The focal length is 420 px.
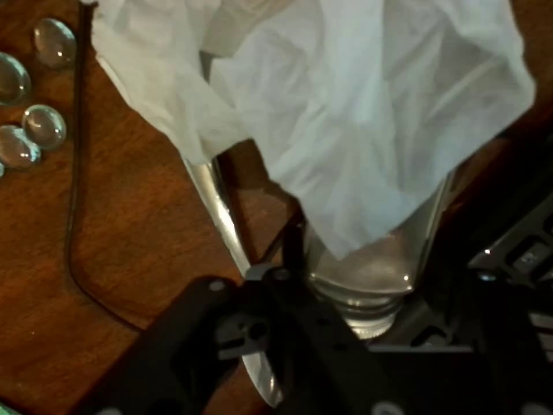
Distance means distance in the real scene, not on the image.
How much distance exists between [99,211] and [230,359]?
0.111 m

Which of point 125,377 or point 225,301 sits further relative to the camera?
point 225,301

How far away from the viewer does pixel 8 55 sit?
163 millimetres

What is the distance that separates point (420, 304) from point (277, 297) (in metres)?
0.092

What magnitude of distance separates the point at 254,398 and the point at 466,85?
199mm

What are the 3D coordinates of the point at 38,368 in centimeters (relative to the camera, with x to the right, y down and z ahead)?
(-13.6, 9.2, 24.3)

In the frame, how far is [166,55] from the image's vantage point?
0.417 feet

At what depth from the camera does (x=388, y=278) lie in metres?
0.147

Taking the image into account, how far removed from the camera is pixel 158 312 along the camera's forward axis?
0.717 ft

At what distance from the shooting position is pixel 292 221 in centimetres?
18.9

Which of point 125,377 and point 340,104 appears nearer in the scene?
point 125,377

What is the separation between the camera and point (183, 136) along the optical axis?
0.136 m

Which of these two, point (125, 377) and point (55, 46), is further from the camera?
point (55, 46)

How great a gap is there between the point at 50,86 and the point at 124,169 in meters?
0.043

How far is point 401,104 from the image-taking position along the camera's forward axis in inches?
4.34

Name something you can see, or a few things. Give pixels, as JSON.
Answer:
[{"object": "clear glass container", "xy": [369, 267]}]

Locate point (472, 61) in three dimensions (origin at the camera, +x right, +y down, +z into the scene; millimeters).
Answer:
(49, -36, 105)

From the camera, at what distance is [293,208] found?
0.188 meters
